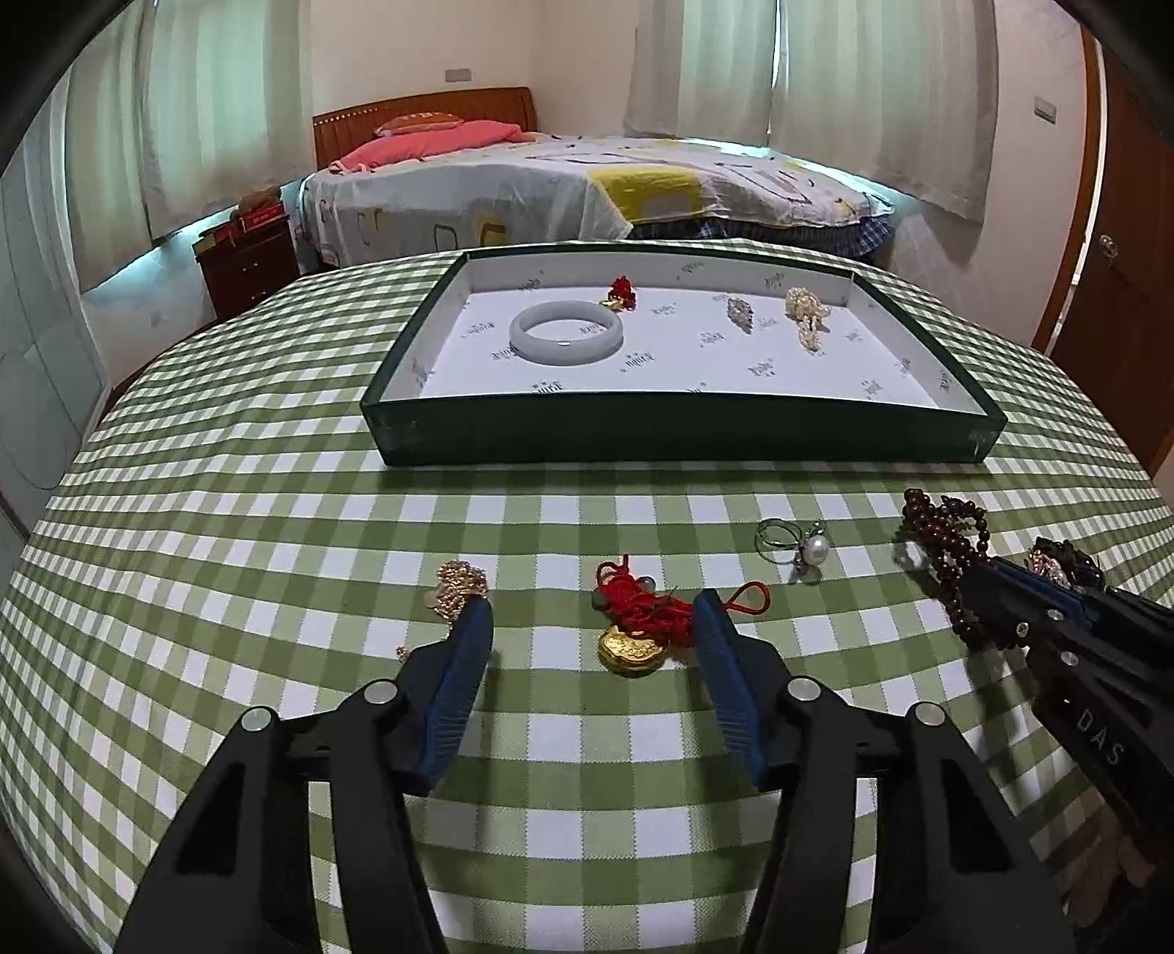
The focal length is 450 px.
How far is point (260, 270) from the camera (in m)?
1.39
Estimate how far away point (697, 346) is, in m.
0.26
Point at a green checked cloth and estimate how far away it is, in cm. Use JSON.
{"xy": [230, 551], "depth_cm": 15.2}
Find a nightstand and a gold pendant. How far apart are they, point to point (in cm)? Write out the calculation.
Nightstand: at (250, 266), depth ≈ 133.9 cm
Gold pendant: at (625, 654), depth ≈ 12.7 cm
Gap across the image ≈ 181.1 cm
Depth gap = 133.9 - 12.7 = 121.2 cm
Straight-line distance = sqrt(gap across the image^2 + depth gap^2) = sqrt(181.1^2 + 121.2^2) = 217.9 cm
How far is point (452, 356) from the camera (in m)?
0.25
